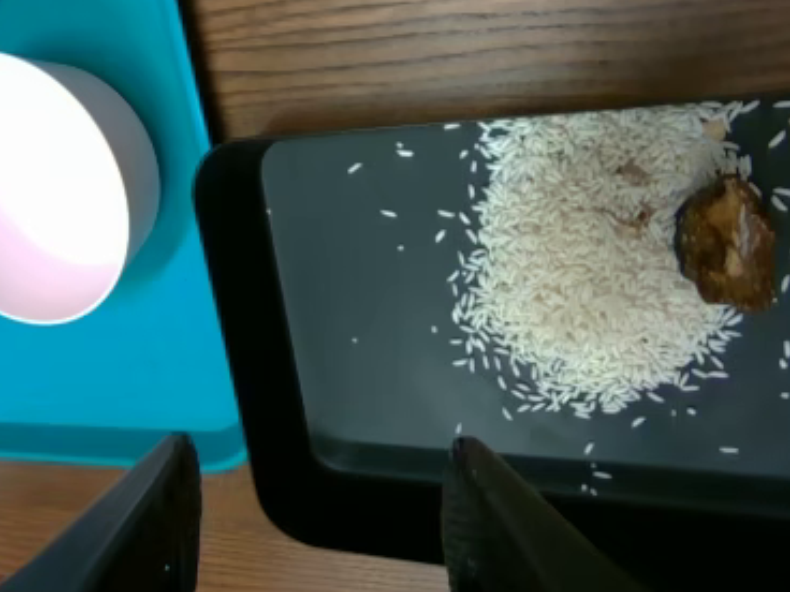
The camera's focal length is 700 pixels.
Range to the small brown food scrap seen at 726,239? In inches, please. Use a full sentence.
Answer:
The camera is separated from the small brown food scrap seen at 726,239 by 8.9 inches.
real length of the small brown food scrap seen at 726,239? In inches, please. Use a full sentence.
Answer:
From one end to the other, the small brown food scrap seen at 726,239 is roughly 1.6 inches.
